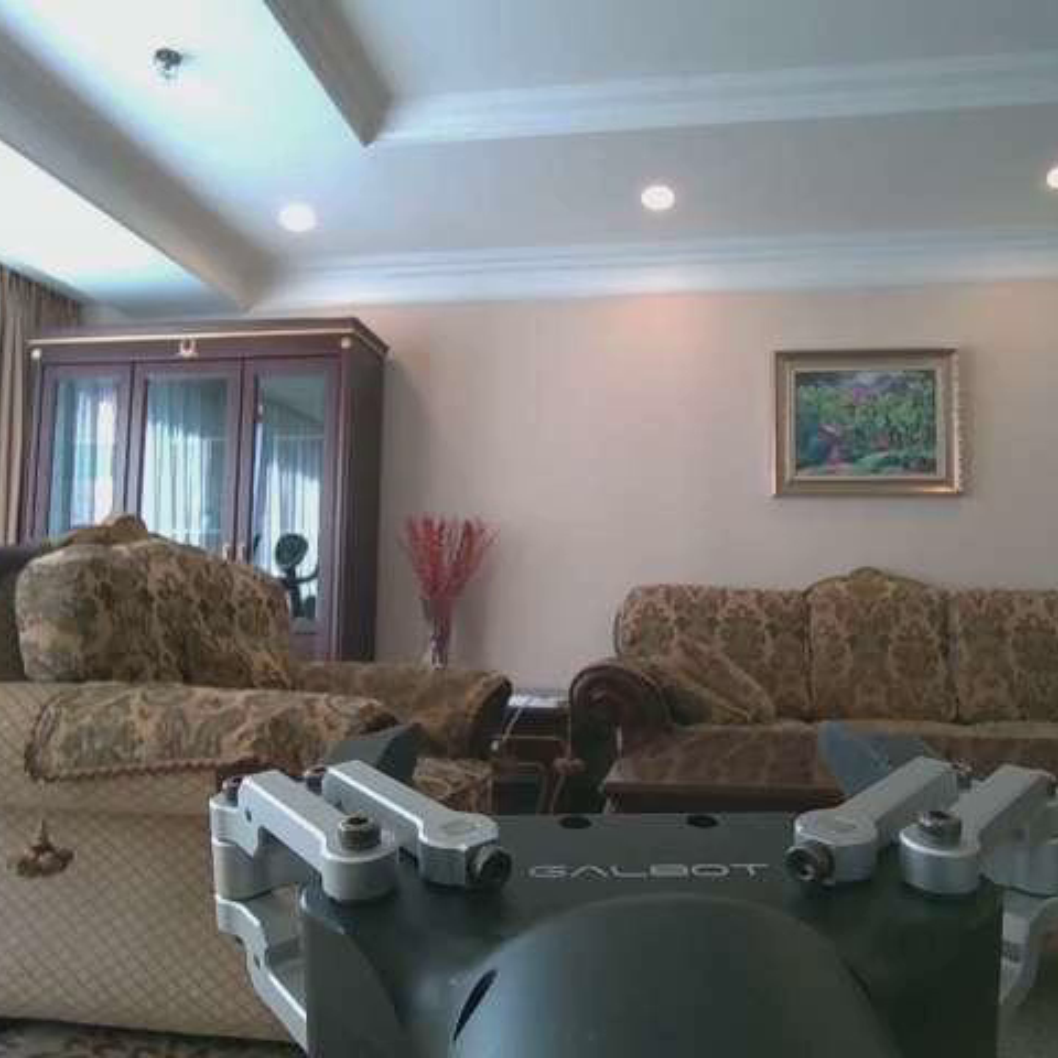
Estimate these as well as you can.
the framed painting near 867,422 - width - 0.77 meters
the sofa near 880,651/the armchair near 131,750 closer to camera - the armchair
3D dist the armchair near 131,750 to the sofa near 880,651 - 2.67 meters
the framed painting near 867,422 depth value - 3.70 meters
